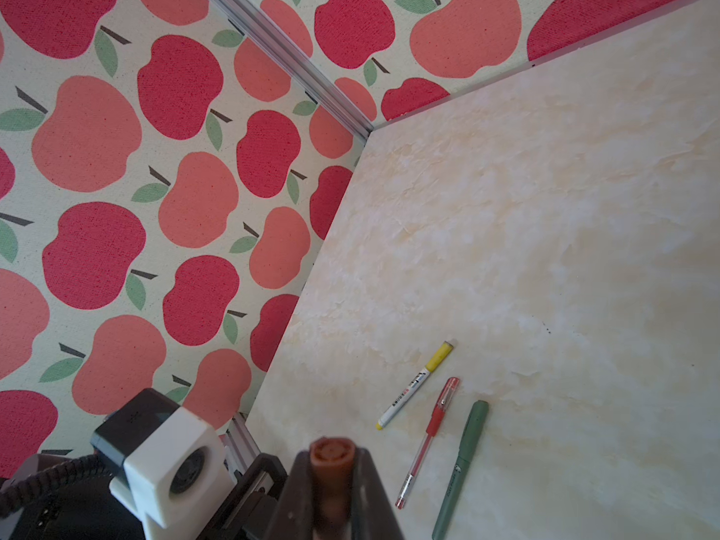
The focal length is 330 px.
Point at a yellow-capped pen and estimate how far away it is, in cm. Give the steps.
Location: (414, 386)
Edge pixels: (377, 429), (450, 343)
Apparent size = √((450 − 377)² + (429 − 343)²) = 113 px
Actual size ≈ 14.3 cm
Distance = focal length × actual size ÷ apparent size = 330 × 14.3 ÷ 113 = 41.8 cm
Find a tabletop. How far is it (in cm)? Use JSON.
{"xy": [618, 255], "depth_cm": 30.9}
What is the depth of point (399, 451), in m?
0.405
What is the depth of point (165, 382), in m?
0.683
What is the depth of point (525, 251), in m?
0.381
